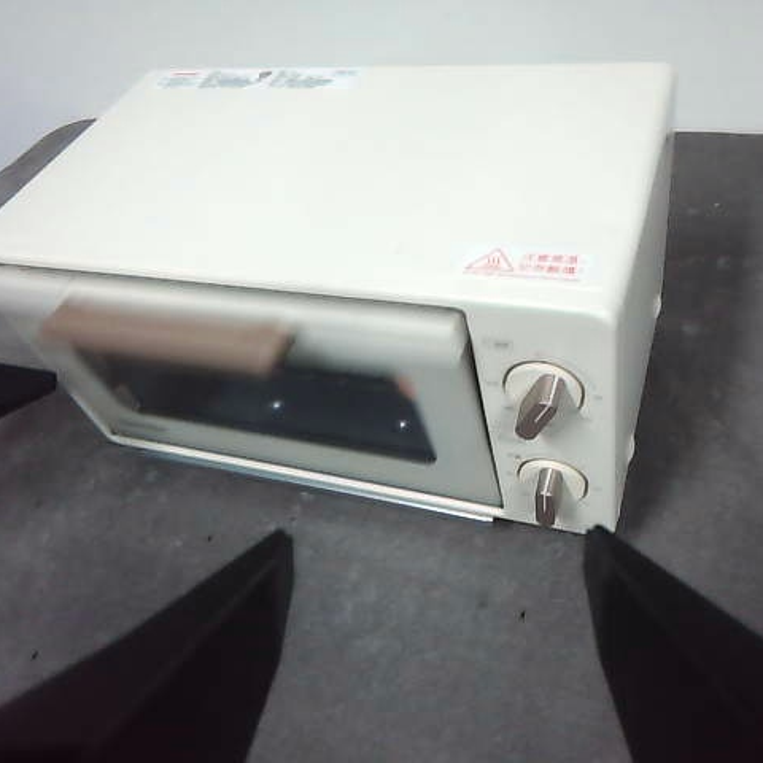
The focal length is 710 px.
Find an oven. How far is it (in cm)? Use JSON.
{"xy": [363, 191], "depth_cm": 36.4}
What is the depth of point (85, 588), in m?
0.475
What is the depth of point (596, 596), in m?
0.114
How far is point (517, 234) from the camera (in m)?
0.320
